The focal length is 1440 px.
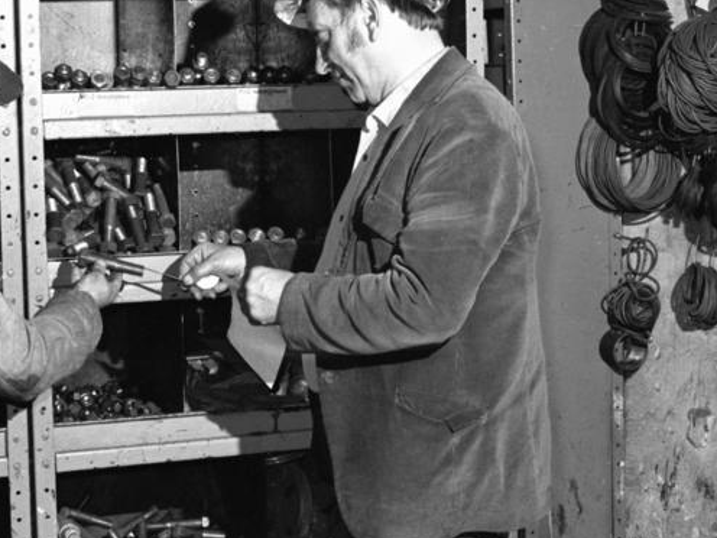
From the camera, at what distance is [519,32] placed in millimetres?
4817

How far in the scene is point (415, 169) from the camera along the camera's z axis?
2579 mm

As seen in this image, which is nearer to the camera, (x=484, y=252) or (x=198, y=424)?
(x=484, y=252)

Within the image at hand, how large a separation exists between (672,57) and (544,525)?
5.28 ft

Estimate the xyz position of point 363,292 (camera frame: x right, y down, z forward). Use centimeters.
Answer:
(1, 4, 253)

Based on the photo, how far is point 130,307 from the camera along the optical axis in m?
4.01

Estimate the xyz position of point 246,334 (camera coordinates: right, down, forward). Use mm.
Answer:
(-233, 137, 2992)

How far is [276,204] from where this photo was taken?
4.34 m

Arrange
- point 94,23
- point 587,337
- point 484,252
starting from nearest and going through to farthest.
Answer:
point 484,252 → point 94,23 → point 587,337

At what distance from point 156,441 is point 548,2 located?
84.8 inches

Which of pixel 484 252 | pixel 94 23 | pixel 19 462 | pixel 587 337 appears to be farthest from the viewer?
pixel 587 337

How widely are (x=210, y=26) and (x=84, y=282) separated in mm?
1539

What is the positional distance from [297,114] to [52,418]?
0.97m

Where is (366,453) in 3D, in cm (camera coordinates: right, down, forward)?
(1, 34, 267)

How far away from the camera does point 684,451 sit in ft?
16.1

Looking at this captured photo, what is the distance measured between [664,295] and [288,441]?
1778 mm

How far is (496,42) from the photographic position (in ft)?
16.6

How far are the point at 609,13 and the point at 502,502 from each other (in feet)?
8.40

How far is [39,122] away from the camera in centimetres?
333

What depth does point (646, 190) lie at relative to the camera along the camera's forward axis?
15.6 feet

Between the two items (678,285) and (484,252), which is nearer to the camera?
(484,252)

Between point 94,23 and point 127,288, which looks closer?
point 127,288

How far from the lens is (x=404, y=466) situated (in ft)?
8.59
